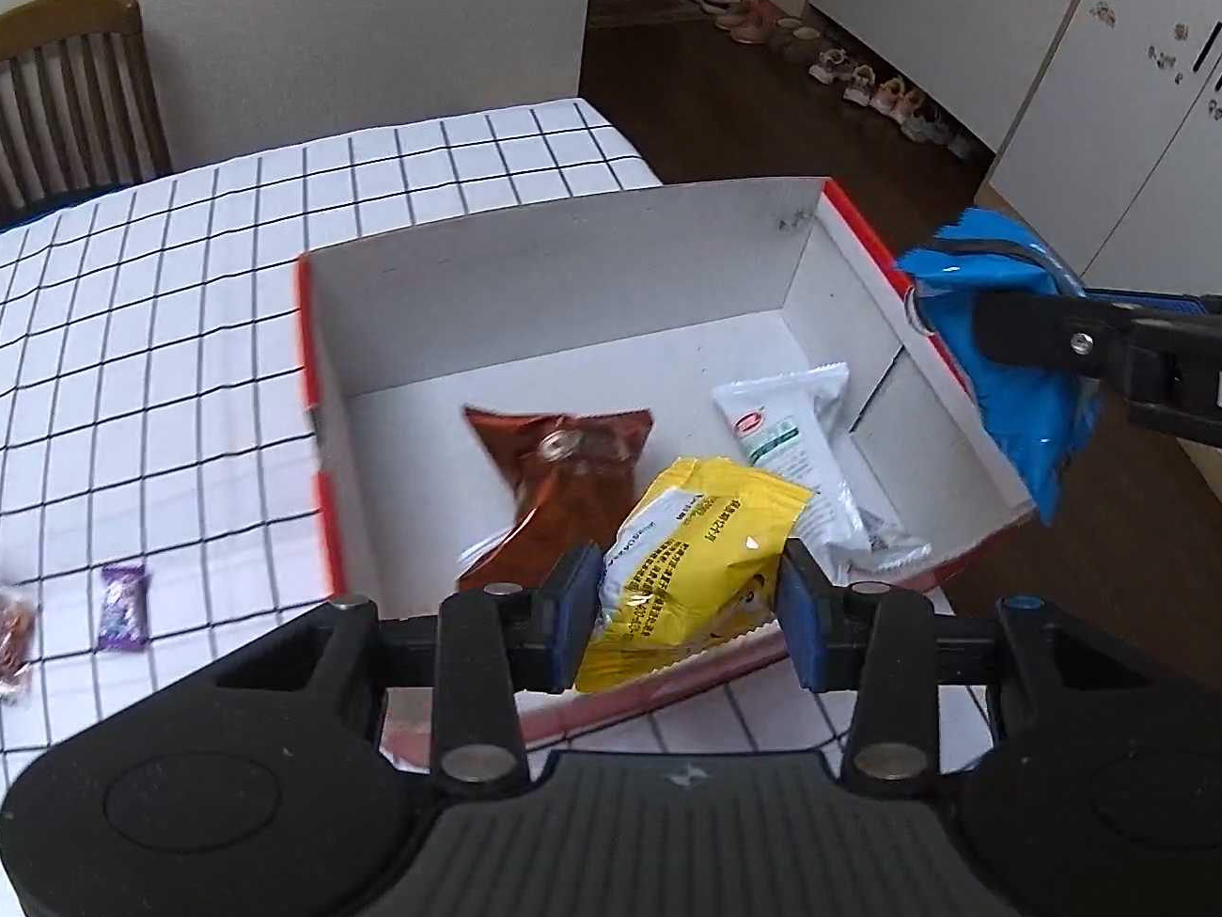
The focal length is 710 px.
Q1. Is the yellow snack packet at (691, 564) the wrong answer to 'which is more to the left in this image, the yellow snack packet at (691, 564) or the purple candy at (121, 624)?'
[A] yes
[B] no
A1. [A]

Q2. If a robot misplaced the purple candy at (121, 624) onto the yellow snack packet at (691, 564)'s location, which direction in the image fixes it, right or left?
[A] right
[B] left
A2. [B]

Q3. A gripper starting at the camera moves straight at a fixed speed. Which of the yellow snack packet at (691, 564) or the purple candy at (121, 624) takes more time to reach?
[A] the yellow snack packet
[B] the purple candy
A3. [B]

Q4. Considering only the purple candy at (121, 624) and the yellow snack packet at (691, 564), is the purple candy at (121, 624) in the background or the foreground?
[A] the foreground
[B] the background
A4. [B]

